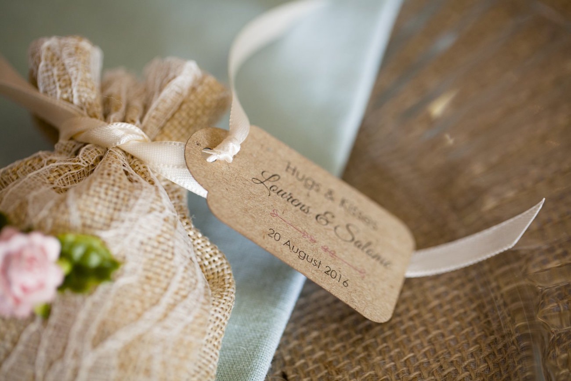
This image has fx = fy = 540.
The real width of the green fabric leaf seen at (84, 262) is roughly 1.3 centimetres.
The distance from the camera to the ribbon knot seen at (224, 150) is 12.9 centimetres.
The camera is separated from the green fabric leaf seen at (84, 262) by 10.7 centimetres.
